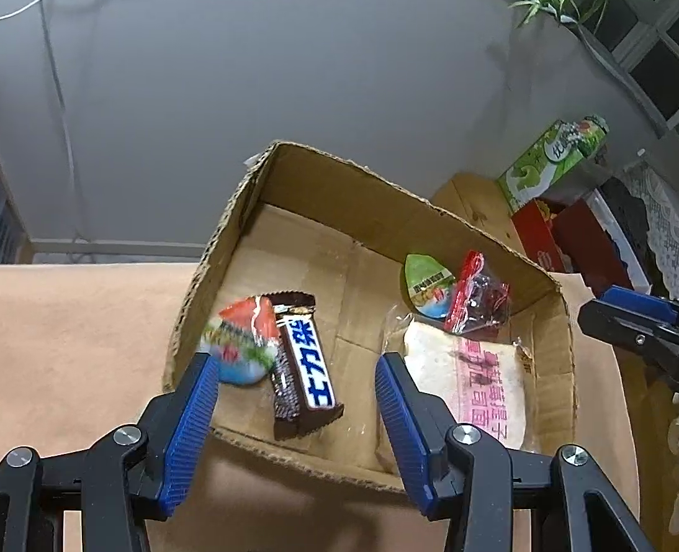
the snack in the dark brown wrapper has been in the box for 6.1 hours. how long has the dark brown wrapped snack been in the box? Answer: it's been in the box for 6.1 hours.
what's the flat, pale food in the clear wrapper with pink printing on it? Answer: bread
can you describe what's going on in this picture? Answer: an open cardboard box holding a few packaged snacks sits on a light tan surface, with black and blue gripper fingers in front of it. behind it is a plain grey wall, and more boxes and a green package are off to the right.
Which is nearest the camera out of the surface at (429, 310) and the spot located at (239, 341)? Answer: The spot located at (239, 341).
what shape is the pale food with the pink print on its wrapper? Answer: roughly square
